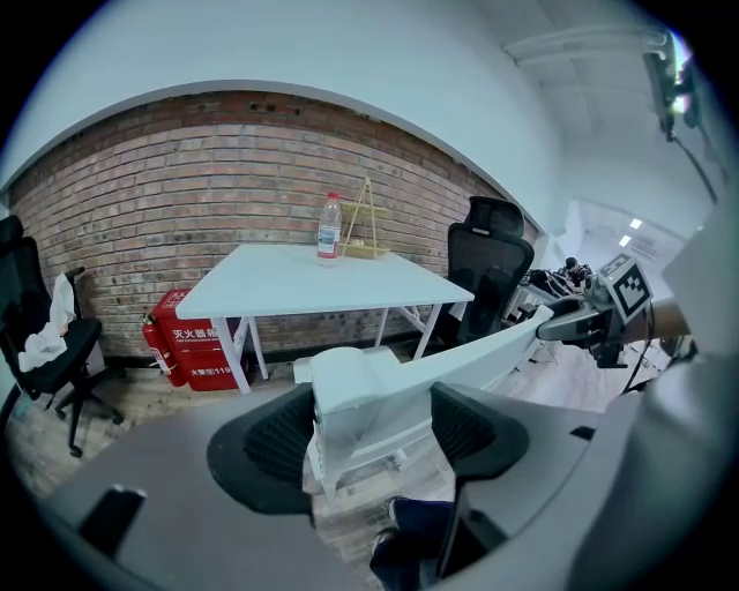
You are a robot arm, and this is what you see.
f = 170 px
the spot at 515,279 depth - 69 centimeters
the spot at 356,135 depth - 66 centimeters
the spot at 344,229 depth - 84 centimeters
the spot at 350,264 depth - 62 centimeters
